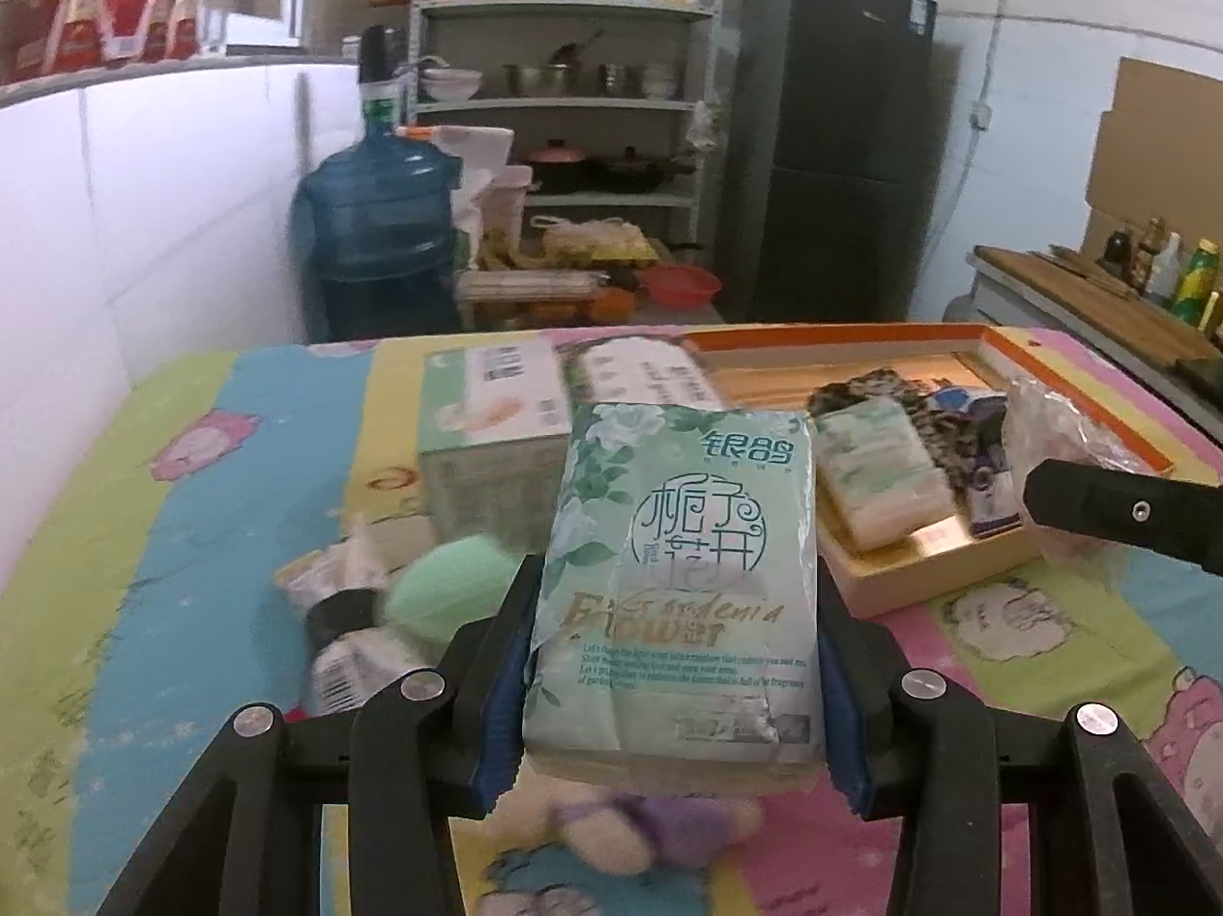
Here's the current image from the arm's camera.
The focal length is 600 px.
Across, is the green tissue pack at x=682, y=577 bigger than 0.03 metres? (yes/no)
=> yes
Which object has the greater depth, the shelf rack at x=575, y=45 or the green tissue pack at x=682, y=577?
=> the shelf rack
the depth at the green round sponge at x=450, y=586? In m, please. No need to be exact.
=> 0.19 metres
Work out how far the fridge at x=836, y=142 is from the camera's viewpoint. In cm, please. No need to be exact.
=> 182 centimetres
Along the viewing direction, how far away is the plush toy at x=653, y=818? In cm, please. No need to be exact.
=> 14 centimetres
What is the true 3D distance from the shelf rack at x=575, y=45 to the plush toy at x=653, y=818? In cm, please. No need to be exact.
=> 229 centimetres
